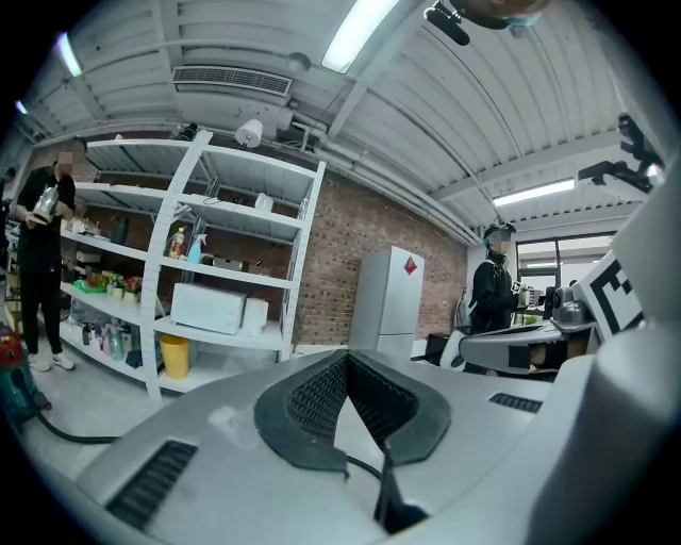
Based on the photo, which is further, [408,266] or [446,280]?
[446,280]

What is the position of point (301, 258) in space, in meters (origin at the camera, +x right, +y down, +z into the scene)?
(-0.293, -0.092, 1.056)

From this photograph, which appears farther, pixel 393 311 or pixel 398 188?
pixel 398 188

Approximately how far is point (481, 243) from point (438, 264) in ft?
4.46

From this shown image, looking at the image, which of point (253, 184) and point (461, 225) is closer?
point (253, 184)

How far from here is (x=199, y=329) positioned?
0.79 m

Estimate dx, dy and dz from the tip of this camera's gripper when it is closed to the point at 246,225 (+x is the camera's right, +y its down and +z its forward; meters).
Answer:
(-0.842, -0.448, 1.098)

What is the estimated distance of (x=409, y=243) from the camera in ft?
8.09

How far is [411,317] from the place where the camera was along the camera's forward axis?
62.35 inches

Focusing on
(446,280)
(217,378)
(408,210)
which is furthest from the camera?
(446,280)

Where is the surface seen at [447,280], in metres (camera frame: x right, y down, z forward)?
(2.068, 0.176, 2.957)

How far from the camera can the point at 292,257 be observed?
5.179 ft

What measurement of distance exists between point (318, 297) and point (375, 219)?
130.5 centimetres

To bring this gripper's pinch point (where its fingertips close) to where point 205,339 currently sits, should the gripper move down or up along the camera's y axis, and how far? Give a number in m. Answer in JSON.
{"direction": "down", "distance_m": 0.362}

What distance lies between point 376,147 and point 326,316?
7.235 ft

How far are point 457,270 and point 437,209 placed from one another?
167.0 cm

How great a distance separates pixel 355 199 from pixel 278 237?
1.15 m

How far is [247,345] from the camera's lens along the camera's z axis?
882 millimetres

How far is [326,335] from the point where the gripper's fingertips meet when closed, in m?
1.86

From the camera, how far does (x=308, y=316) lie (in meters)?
1.73

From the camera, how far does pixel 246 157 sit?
909 millimetres

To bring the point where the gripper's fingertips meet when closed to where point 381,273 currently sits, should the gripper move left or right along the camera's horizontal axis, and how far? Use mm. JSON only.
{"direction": "right", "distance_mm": 350}

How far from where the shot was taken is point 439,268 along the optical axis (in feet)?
9.33

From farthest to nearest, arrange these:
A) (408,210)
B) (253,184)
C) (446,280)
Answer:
(446,280) → (408,210) → (253,184)

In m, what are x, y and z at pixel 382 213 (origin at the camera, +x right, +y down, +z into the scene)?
(0.541, -0.853, 2.244)

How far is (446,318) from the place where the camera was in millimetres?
2923

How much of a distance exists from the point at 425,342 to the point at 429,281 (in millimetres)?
1089
